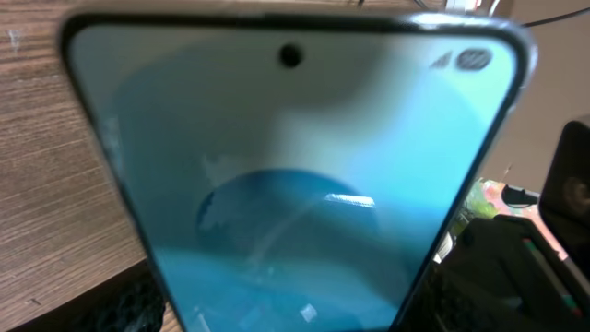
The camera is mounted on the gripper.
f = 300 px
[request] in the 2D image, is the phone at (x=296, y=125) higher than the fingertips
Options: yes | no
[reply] yes
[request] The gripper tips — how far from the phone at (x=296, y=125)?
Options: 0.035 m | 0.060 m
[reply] 0.060 m
